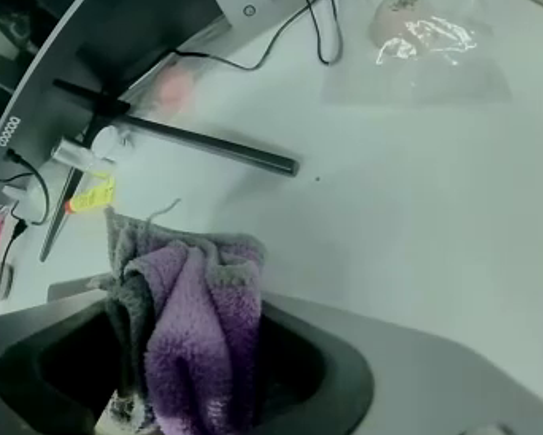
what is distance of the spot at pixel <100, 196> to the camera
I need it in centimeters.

19.4

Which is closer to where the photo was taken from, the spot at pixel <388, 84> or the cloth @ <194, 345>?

cloth @ <194, 345>

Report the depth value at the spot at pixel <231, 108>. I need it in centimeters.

15.7

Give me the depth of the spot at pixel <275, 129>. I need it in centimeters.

14.0

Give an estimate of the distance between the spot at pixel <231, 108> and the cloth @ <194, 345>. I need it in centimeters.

14.5

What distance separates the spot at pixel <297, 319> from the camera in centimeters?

8.6

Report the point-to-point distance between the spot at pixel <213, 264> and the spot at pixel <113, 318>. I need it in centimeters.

4.4

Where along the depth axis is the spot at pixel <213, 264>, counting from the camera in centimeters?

9.5

